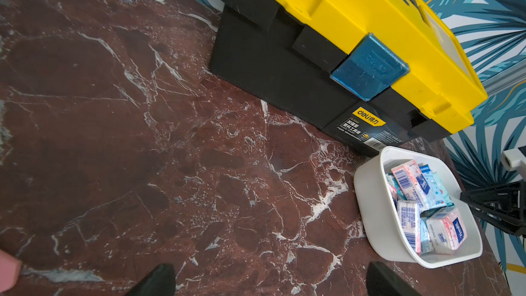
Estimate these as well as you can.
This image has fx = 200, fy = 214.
Give me the in-plane correction for aiming the gripper at the yellow-lidded black toolbox at (342,37).

7.3 centimeters to the right, 9.5 centimeters up

Should the hand be moved left or right to match up with the white storage box at (376,214)?

right

If the gripper moves 30 centimeters in the direction it points, is it still short of the yellow-lidded black toolbox at (342,37), or not? True or false?

false

10 centimeters forward along the gripper axis — would that still leave it short of the white storage box at (376,214)? True or false?

true

